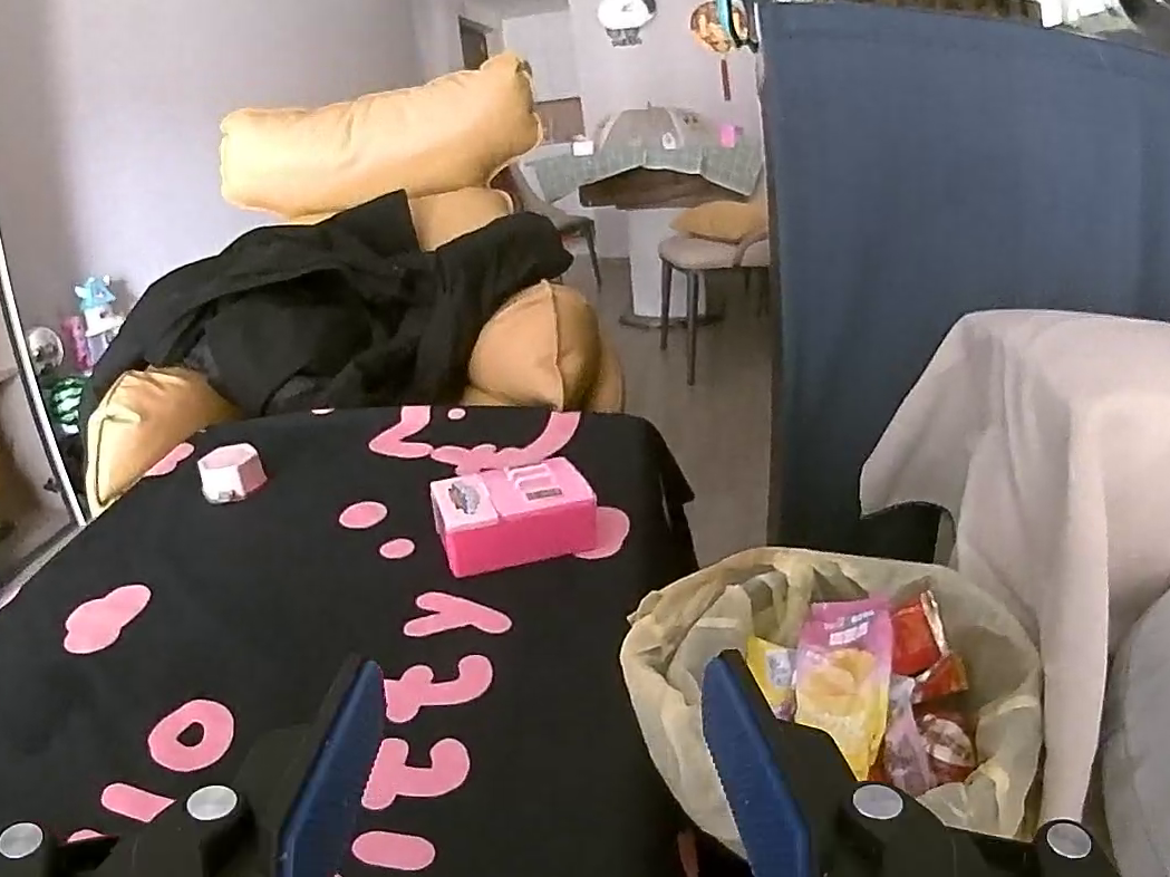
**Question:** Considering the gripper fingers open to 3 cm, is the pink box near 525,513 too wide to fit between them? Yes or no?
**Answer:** yes

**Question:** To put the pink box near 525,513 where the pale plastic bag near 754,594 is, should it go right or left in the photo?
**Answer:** right

